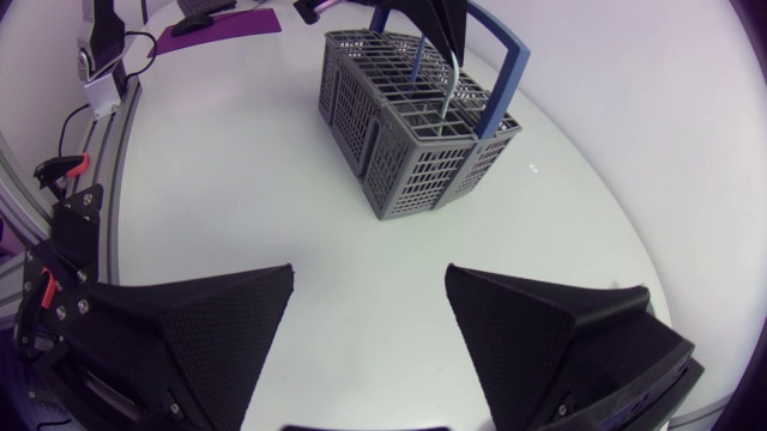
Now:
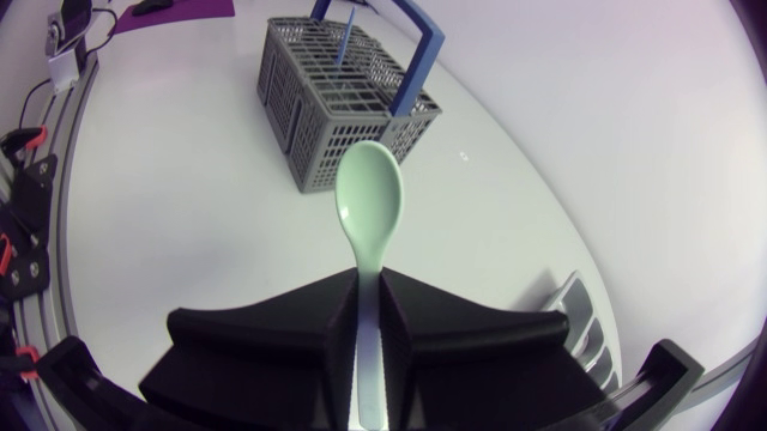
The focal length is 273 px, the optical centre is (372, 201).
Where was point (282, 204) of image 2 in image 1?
[360, 233]
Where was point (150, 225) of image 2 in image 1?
[214, 260]
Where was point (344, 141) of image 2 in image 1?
[429, 167]
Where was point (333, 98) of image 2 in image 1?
[417, 121]
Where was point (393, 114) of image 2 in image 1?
[480, 136]
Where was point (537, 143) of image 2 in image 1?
[598, 148]
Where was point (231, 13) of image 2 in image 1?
[277, 29]
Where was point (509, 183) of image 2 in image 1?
[576, 194]
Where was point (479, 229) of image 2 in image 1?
[554, 246]
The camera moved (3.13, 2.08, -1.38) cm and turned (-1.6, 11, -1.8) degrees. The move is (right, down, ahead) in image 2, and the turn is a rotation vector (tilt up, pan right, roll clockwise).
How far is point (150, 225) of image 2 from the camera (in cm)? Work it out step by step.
In image 1: (214, 260)
Lens distortion: too large to triangulate
Estimated depth ≈ 20.7 cm
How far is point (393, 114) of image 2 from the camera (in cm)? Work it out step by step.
In image 1: (480, 136)
Lens distortion: too large to triangulate
Estimated depth ≈ 24.1 cm
